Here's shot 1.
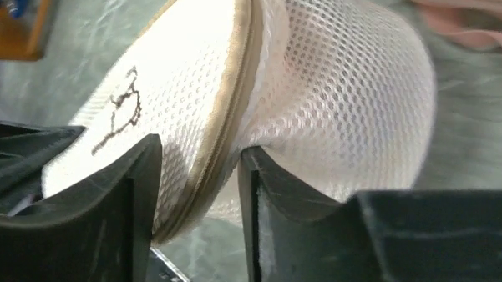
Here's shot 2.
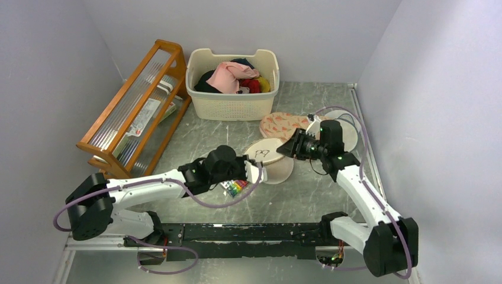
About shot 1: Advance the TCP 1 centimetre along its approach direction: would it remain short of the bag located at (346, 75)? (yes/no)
yes
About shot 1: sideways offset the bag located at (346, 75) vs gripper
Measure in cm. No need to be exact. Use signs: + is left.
-6
